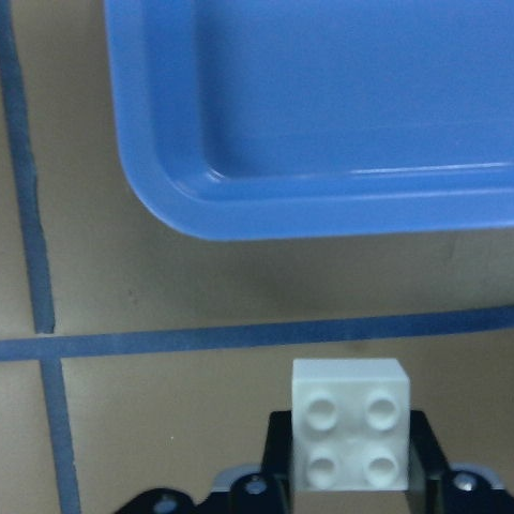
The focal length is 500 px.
Which side of centre would the block at x=349, y=402 appear on in a copy of this photo wrongly mirrored left-to-right twice, left or right? -> Right.
With 12 o'clock as straight ahead, which is closer to the direction of the block at x=349, y=402 for a viewer at the camera looking where it looks: 9 o'clock or 3 o'clock? -> 3 o'clock.
